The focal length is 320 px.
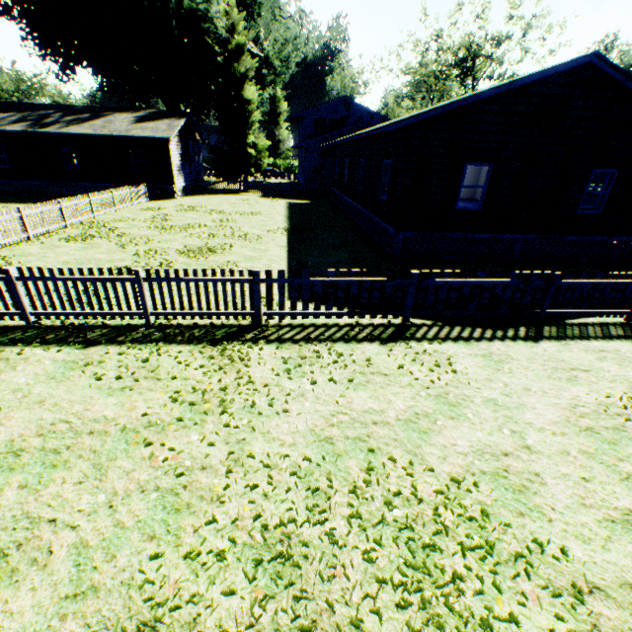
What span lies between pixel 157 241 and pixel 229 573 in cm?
1369

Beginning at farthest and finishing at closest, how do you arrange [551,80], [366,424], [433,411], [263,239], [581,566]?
[263,239]
[551,80]
[433,411]
[366,424]
[581,566]

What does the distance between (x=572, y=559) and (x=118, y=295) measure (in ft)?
27.4

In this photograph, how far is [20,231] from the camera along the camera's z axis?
12.7m

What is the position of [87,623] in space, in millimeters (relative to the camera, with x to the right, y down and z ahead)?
(-1892, 2546, 2615)

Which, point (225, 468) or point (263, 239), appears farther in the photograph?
point (263, 239)

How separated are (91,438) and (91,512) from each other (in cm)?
115

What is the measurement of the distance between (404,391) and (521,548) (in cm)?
250

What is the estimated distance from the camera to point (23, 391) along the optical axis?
16.6 ft

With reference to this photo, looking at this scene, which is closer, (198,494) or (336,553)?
(336,553)

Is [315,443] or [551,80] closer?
[315,443]

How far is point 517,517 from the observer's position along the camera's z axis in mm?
3541

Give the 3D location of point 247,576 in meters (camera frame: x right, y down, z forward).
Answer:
(-0.64, 2.41, 2.93)

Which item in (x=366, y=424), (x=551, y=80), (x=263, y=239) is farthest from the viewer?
(x=263, y=239)

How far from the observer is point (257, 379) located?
5.55 m

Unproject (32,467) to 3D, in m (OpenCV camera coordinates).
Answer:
(-3.47, 1.86, 3.87)

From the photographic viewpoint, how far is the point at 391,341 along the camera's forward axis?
22.6 feet

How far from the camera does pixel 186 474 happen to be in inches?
152

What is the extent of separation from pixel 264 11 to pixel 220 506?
5793cm

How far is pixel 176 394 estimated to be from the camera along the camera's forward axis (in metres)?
5.13

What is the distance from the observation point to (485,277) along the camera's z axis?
36.3ft

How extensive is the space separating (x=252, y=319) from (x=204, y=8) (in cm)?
4132

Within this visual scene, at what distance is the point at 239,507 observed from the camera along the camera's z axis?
3.53m
